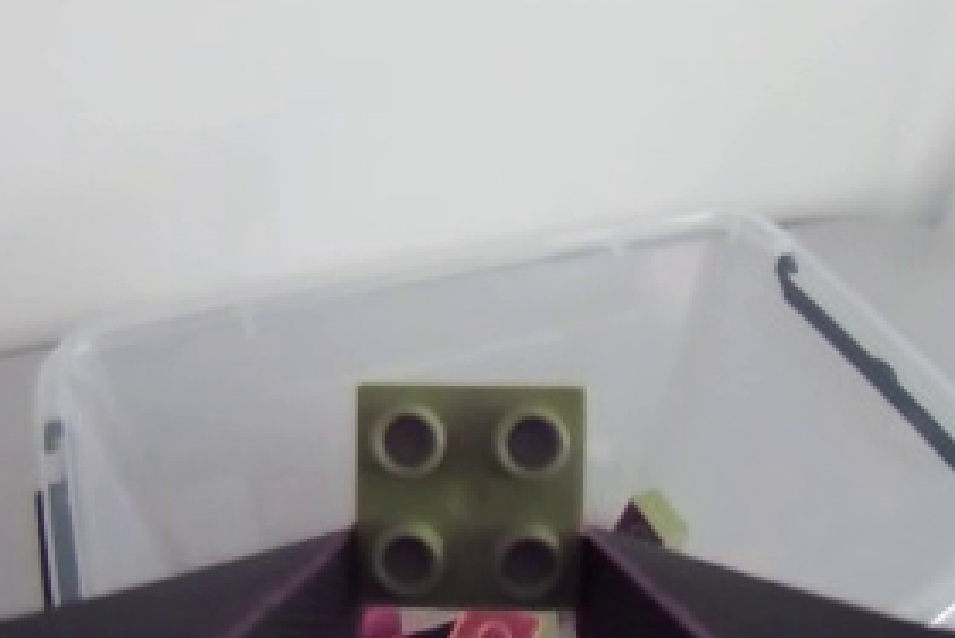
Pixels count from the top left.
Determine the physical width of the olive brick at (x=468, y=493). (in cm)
About 3 cm, judging by the image.
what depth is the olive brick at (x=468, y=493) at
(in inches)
That's 4 in.
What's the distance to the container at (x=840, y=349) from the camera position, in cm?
Roughly 28 cm from the viewpoint.
